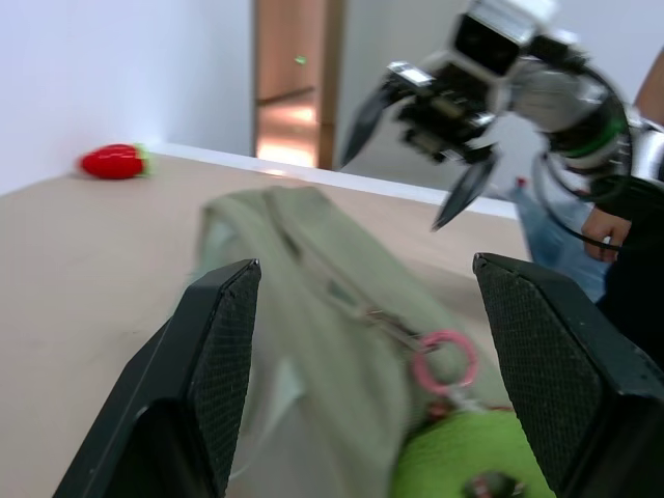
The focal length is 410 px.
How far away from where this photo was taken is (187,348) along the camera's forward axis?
0.064m

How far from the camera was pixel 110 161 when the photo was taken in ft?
2.308

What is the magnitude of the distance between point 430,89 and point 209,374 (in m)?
0.273

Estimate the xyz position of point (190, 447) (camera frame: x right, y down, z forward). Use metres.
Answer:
(-0.022, 0.030, 0.061)

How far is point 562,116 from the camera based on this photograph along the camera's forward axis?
0.328 metres

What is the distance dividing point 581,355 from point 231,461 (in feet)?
0.202

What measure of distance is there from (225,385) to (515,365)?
0.057 m

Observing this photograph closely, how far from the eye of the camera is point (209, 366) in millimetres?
65

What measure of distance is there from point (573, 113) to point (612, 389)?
33.4 cm

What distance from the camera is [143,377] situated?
6.1 centimetres

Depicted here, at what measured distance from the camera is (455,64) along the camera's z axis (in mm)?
273

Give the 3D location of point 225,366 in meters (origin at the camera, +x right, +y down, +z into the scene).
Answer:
(-0.019, 0.021, 0.073)

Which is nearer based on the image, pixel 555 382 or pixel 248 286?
pixel 555 382

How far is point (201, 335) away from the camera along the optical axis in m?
0.066

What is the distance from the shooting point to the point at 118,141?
0.814 m

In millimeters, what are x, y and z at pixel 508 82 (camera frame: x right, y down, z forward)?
(119, -113, 276)

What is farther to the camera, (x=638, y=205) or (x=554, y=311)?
(x=638, y=205)

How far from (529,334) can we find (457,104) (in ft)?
0.808

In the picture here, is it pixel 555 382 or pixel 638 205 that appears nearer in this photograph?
pixel 555 382

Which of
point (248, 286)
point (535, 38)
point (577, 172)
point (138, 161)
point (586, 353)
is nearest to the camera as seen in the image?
point (586, 353)

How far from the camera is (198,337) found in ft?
0.215

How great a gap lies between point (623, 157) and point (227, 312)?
0.375m

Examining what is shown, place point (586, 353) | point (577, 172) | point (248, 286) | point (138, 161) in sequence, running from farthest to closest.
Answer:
1. point (138, 161)
2. point (577, 172)
3. point (248, 286)
4. point (586, 353)
